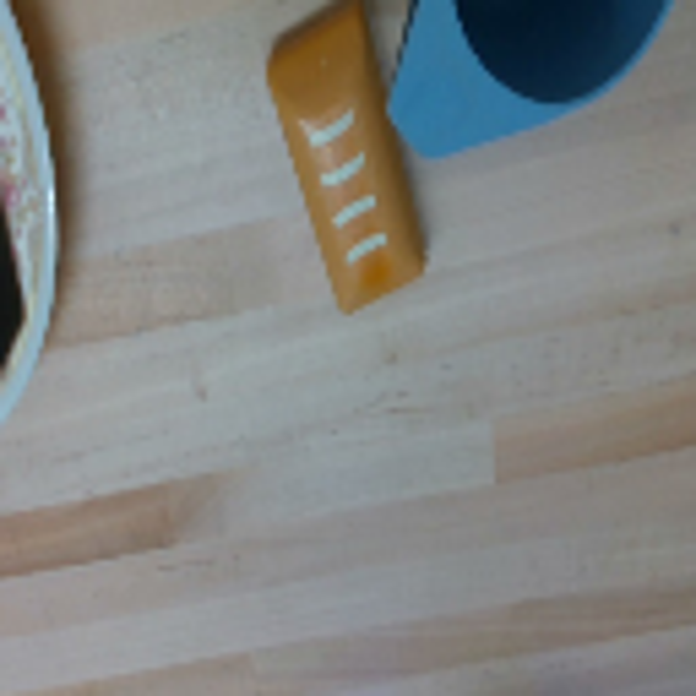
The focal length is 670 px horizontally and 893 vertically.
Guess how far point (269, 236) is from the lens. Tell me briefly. Around 13.7 inches.
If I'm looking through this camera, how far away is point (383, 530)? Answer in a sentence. The camera is 16.3 inches from point (383, 530).
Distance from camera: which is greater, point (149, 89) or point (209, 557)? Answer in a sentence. Point (209, 557), it's more distant.
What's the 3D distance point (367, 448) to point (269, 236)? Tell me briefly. Around 4.4 inches, point to point.
